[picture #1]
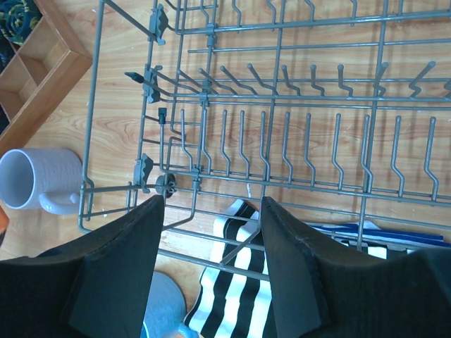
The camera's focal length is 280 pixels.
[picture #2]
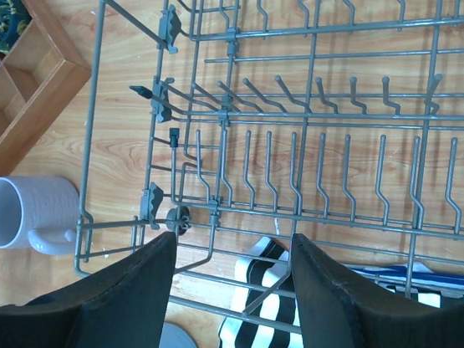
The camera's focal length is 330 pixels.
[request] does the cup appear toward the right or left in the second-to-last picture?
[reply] Left
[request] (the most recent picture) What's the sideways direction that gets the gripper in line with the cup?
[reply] Left
